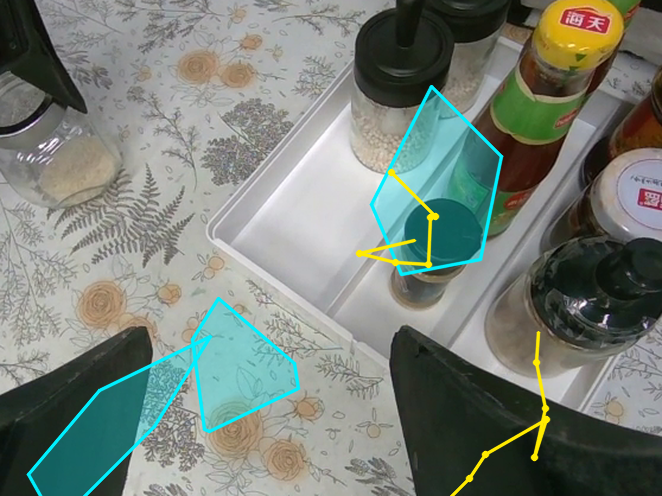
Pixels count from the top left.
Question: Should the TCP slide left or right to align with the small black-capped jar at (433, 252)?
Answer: Horizontally, the small black-capped jar at (433, 252) is offset from the gripper to the right.

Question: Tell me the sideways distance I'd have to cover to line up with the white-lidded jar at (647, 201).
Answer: The arm's lateral step to align the jaws with the white-lidded jar at (647, 201) is 8.3 inches to the right.

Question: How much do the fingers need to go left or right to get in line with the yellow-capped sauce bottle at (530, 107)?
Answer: In the left-right direction, the yellow-capped sauce bottle at (530, 107) is displaced from the claw by 5.0 inches to the right.

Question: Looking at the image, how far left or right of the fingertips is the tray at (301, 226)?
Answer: The side offset from the fingertips to the tray at (301, 226) works out to 1.0 inches to the right.

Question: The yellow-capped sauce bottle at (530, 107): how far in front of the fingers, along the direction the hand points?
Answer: The axial distance from the jaws to the yellow-capped sauce bottle at (530, 107) is 5.5 inches.

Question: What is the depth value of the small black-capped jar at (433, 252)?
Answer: From where the picture was taken, the small black-capped jar at (433, 252) is about 11.0 inches away.

